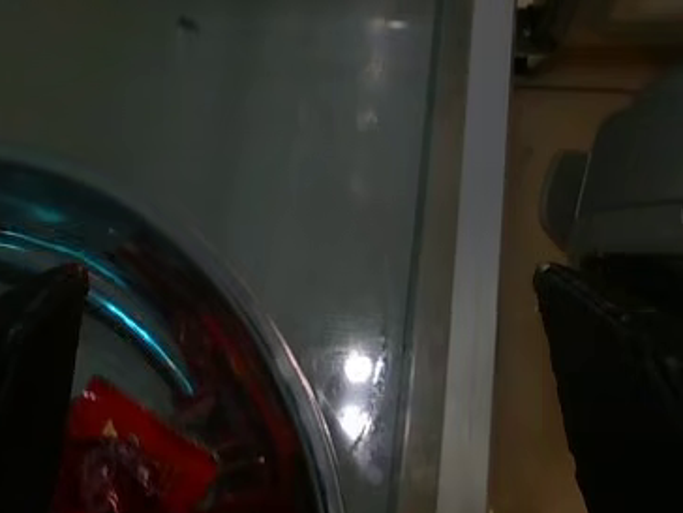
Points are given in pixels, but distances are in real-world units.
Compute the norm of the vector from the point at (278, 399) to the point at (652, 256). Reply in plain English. About 0.142 m apart.
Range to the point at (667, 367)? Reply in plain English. 0.081 m, roughly.
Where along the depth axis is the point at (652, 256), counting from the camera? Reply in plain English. Its depth is about 0.240 m.
